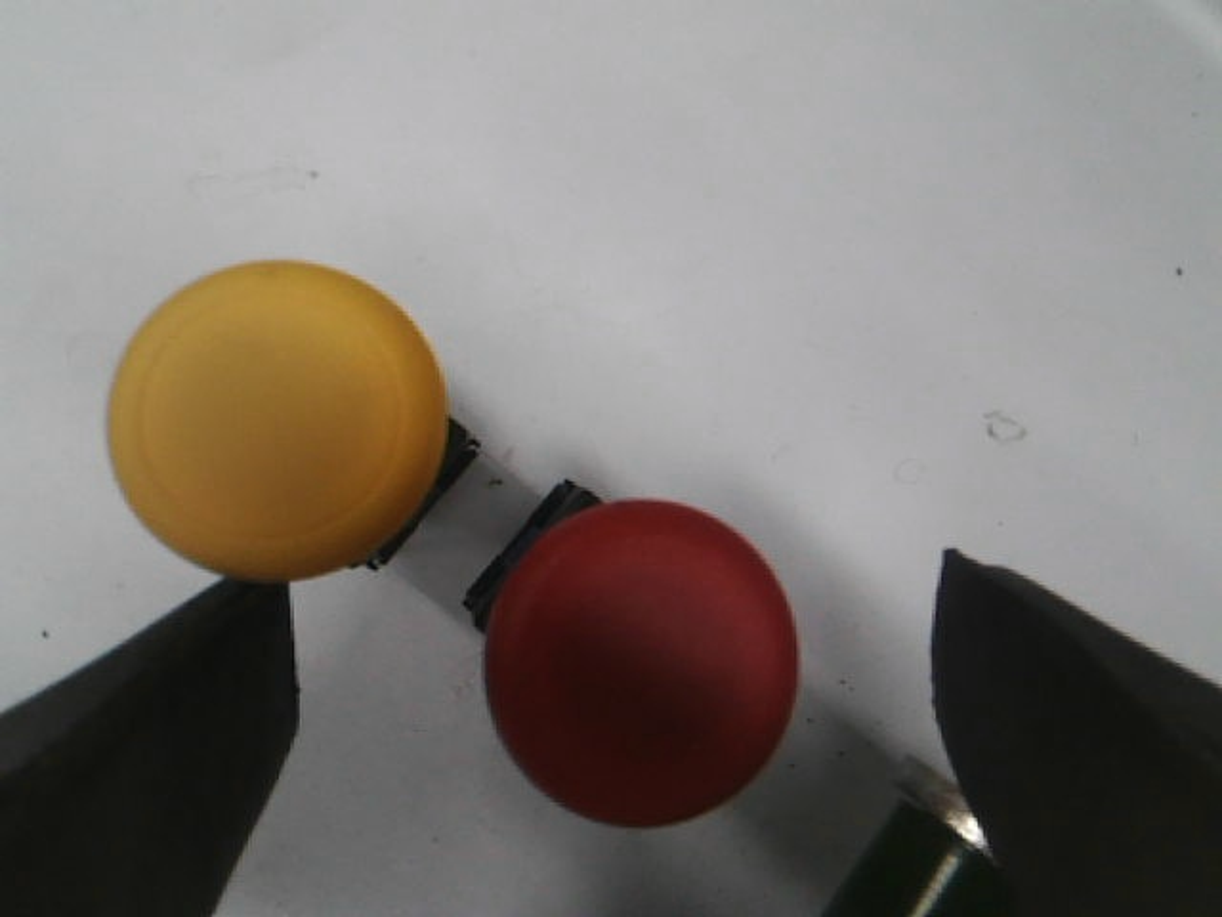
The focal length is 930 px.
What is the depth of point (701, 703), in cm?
11.2
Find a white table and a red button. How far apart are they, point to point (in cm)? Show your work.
White table: at (764, 230), depth: about 19.9 cm
Red button: at (642, 661), depth: about 11.1 cm
Gap in the image plane: about 7.4 cm
Depth gap = 19.9 - 11.1 = 8.8 cm
Distance = sqrt(gap in the image plane^2 + depth gap^2) = sqrt(7.4^2 + 8.8^2) = 11.5 cm
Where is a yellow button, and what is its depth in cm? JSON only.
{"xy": [279, 419], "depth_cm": 10.9}
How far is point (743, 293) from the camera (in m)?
0.20
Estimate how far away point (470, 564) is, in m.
0.18
